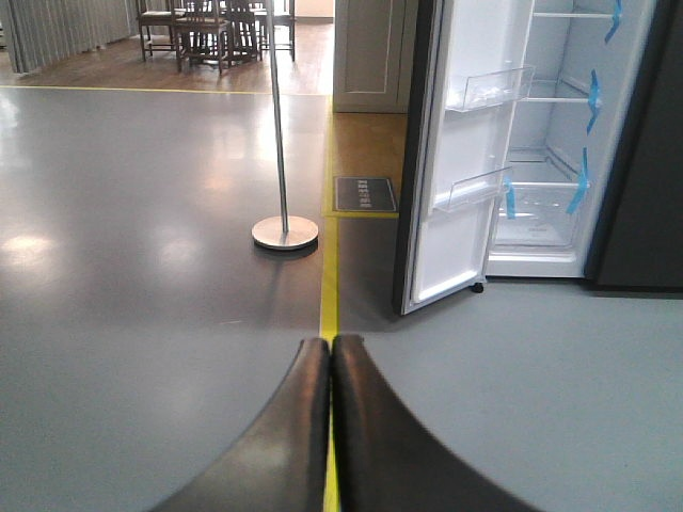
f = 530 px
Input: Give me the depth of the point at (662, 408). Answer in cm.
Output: 133.8cm
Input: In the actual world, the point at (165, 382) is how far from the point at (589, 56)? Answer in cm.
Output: 167.3cm
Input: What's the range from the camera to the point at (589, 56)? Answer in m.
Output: 1.769m
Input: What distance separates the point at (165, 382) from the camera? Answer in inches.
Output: 55.4in
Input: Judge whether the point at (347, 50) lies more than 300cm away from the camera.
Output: yep
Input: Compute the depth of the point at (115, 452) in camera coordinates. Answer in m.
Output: 1.206m
